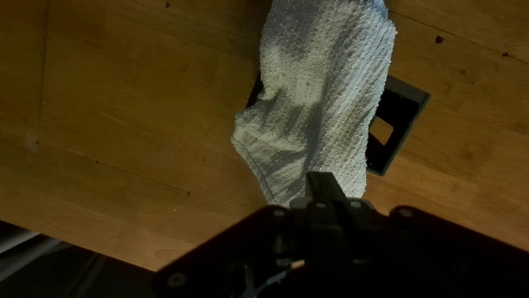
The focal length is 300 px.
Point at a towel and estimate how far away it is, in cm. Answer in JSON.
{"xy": [300, 133], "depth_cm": 26.1}
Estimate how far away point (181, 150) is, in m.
0.417
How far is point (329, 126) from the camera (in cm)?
22.9
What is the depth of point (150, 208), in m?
0.450
